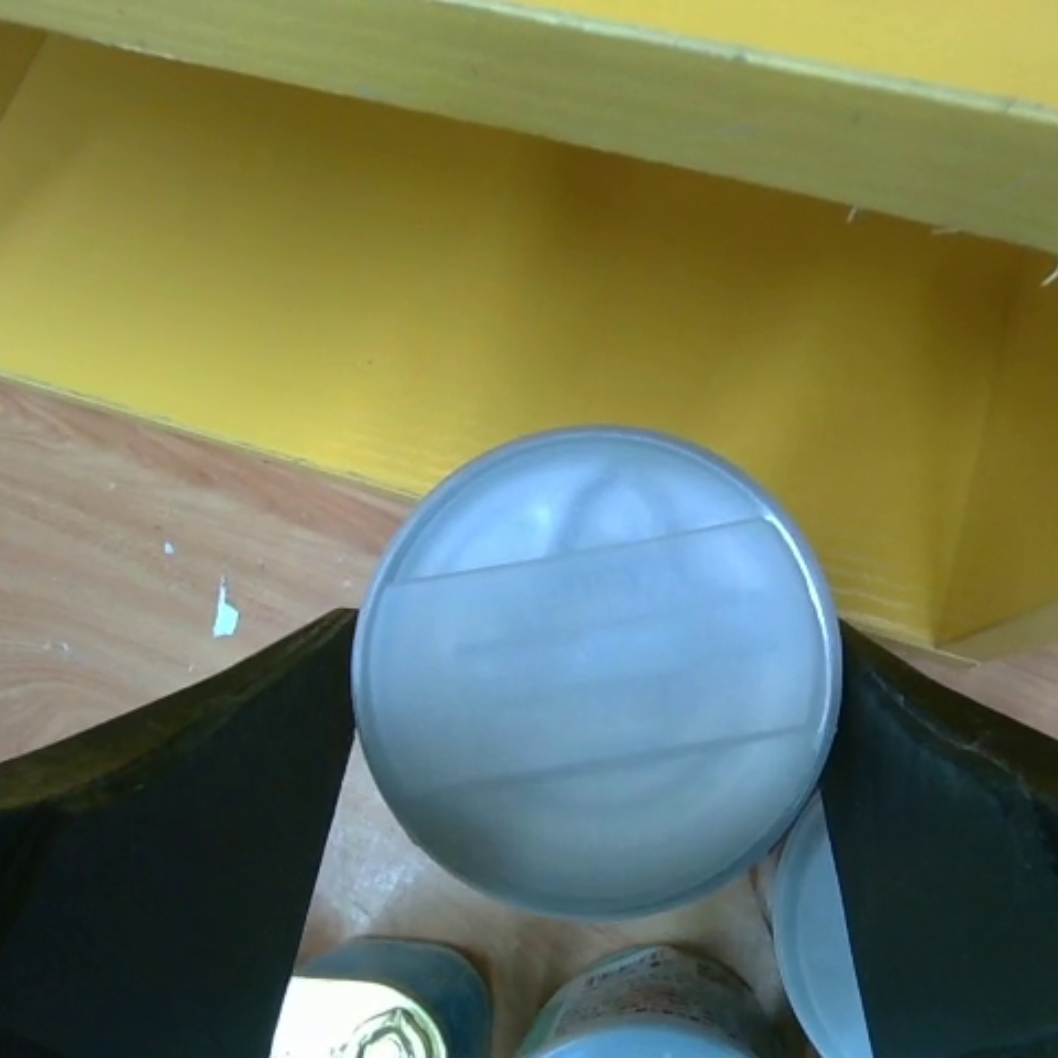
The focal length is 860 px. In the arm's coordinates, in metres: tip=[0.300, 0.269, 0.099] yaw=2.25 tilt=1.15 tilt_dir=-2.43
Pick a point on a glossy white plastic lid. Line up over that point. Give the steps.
Glossy white plastic lid: pixel (596, 638)
Where the gripper would land: (580, 635)
Gap right in the image ≈ 0.006 m
Gap up in the image ≈ -0.005 m
Image right, in the arm's axes = (cos(yaw), sin(yaw)) = (cos(2.25), sin(2.25)) = (-0.628, 0.778)
Image up, in the arm's axes = (-sin(yaw), cos(yaw)) = (-0.778, -0.628)
Move = gap right × image right + gap up × image up = 0.006 × (-0.628, 0.778) + (-0.005) × (-0.778, -0.628) = (0.000, 0.008) m
Goal = tip + move = (0.300, 0.269) + (0.000, 0.008) = (0.300, 0.277) m
Length of the move = √(0.000² + 0.008²) = 0.008 m
Lined up before moving (within 0.02 m)? 0.008 < 0.02, so yes
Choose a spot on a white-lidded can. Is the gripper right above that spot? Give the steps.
White-lidded can: pixel (646, 1001)
Where the gripper would land: (580, 635)
Gap right in the image ≈ 0.009 m
Gap up in the image ≈ -0.065 m
Image right, in the arm's axes = (cos(yaw), sin(yaw)) = (cos(2.25), sin(2.25)) = (-0.628, 0.778)
Image up, in the arm's axes = (-sin(yaw), cos(yaw)) = (-0.778, -0.628)
Move = gap right × image right + gap up × image up = 0.009 × (-0.628, 0.778) + (-0.065) × (-0.778, -0.628) = (0.045, 0.048) m
Goal = tip + move = (0.300, 0.269) + (0.045, 0.048) = (0.345, 0.317) m
Length of the move = √(0.045² + 0.048²) = 0.066 m
Lined up (within 0.02 m)? 0.066 ≥ 0.02, so no
